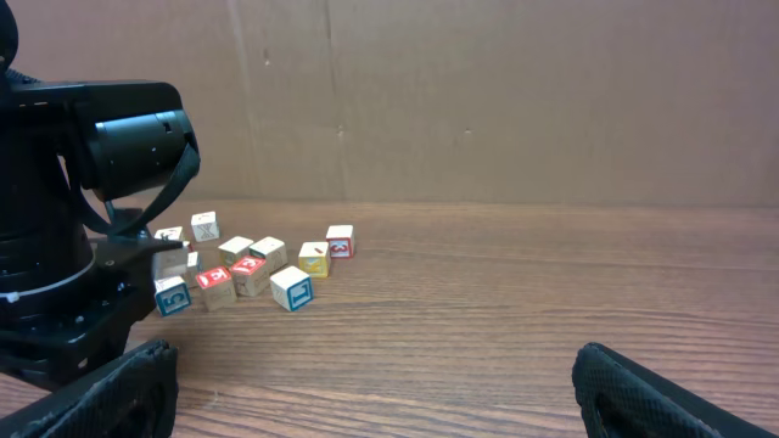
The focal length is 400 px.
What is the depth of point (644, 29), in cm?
48.9
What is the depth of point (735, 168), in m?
0.541
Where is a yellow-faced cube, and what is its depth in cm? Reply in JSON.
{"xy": [234, 250], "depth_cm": 45.9}
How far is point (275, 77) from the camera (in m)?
0.585
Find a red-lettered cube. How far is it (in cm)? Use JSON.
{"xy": [250, 269], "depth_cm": 42.1}
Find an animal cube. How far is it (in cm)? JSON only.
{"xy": [290, 281], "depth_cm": 39.6}
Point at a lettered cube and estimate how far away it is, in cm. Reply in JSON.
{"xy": [314, 250], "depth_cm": 44.9}
